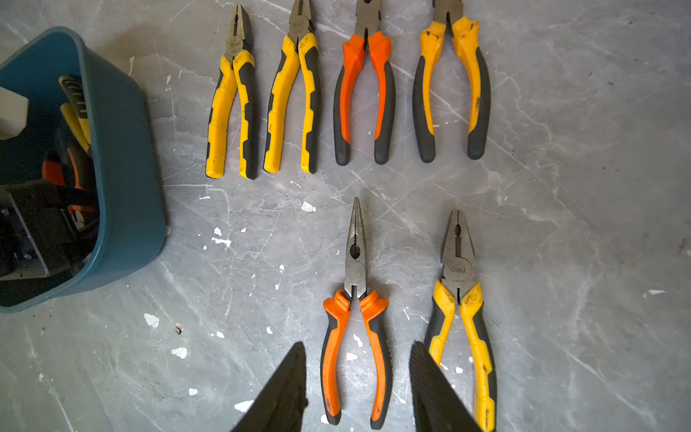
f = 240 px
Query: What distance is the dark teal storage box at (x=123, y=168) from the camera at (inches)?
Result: ~8.9 in
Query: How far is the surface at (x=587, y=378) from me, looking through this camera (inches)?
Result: ~6.7 in
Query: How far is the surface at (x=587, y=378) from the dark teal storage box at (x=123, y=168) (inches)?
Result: ~16.1 in
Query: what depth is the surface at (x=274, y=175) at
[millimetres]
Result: ~241 mm
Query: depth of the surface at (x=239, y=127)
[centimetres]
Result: ~25.7 cm
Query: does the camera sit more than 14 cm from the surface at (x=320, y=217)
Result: yep
